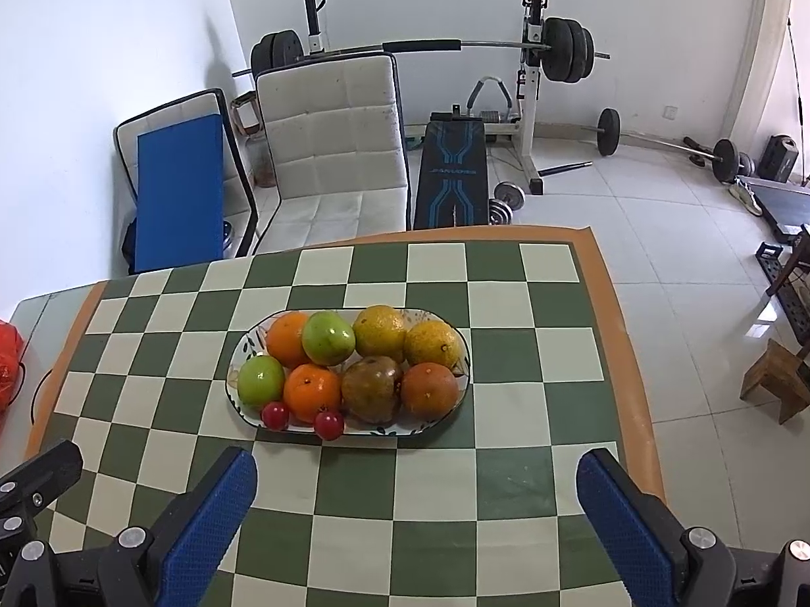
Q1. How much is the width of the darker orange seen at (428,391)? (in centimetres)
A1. Just about 5.5 centimetres.

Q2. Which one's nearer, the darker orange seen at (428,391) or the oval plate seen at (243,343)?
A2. The darker orange is nearer.

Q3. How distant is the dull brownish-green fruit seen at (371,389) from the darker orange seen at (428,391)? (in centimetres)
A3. They're about 5.3 centimetres apart.

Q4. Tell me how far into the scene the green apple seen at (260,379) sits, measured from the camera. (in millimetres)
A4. Roughly 397 millimetres from the viewpoint.

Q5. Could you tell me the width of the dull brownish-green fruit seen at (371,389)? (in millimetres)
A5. Maybe 54 millimetres.

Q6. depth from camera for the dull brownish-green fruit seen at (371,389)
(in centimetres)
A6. 37.2 centimetres or so.

